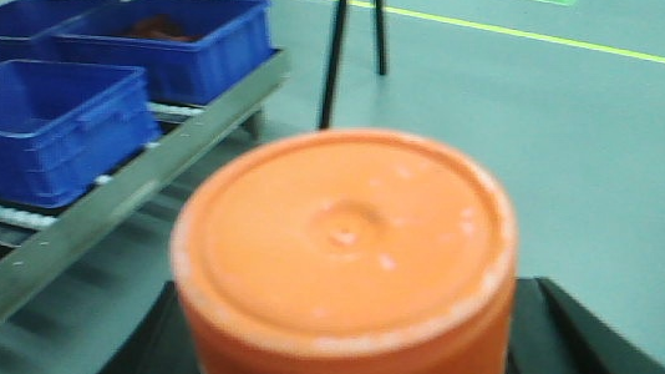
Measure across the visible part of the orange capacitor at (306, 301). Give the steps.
Actual size ≈ 4.3 cm
Endpoints: (181, 301), (513, 301)
Apparent size = 513 − 181 = 332 px
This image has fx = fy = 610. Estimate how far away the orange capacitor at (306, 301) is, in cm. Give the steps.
Depth = focal length × actual size ÷ apparent size = 610 × 4.3 ÷ 332 = 7.9 cm
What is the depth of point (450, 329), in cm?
7.2
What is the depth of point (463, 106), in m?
2.223
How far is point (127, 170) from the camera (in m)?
1.350
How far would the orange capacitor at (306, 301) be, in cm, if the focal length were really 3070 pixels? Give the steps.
Depth = focal length × actual size ÷ apparent size = 3070 × 4.3 ÷ 332 = 39.8 cm
